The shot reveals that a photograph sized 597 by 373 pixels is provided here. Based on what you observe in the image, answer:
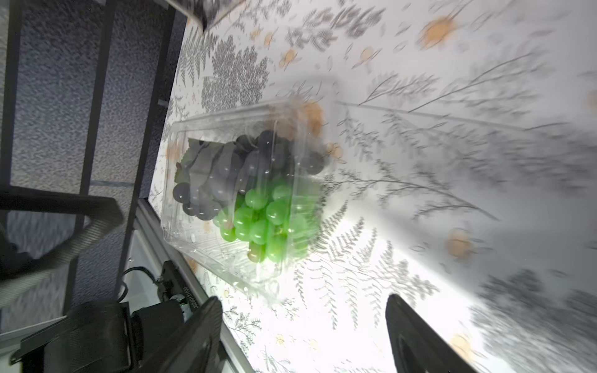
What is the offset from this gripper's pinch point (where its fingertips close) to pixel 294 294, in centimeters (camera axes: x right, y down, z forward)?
(-0.7, 4.4, 10.5)

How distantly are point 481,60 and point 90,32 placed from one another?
0.542m

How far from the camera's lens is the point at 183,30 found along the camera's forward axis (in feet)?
1.383

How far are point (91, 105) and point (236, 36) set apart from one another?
315 millimetres

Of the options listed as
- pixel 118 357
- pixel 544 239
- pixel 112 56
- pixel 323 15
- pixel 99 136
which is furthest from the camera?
pixel 99 136

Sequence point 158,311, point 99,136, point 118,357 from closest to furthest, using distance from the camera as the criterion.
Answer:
point 118,357, point 158,311, point 99,136

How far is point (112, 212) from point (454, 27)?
0.772ft

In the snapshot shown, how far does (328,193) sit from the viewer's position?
0.184 metres

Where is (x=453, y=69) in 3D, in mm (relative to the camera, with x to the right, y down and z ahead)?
(98, -71, 135)

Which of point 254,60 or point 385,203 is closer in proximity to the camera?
point 385,203

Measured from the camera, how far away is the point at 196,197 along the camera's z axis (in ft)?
0.662

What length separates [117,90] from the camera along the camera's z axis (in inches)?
15.73

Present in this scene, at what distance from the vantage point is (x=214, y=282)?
0.929ft

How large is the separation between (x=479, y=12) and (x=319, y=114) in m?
0.119

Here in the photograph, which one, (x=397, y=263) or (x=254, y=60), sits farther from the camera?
(x=254, y=60)

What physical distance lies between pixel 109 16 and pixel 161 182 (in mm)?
277

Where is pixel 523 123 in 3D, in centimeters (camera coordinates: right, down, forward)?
(12.2, -3.3, 11.4)

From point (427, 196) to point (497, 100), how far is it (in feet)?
0.207

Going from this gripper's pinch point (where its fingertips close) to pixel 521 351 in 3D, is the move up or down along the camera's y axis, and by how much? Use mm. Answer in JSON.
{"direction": "down", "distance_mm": 30}

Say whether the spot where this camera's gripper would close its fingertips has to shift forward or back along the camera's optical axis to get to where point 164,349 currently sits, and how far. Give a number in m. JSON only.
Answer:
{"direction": "back", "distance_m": 0.030}

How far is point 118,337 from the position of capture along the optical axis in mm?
236

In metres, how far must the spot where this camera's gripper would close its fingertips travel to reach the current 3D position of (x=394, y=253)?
0.086

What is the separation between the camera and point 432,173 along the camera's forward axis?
0.138m

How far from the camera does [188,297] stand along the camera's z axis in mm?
309

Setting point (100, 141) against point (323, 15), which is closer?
point (323, 15)

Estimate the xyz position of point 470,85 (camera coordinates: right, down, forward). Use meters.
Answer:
(0.105, -0.059, 0.129)

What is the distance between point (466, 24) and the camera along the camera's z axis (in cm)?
13.1
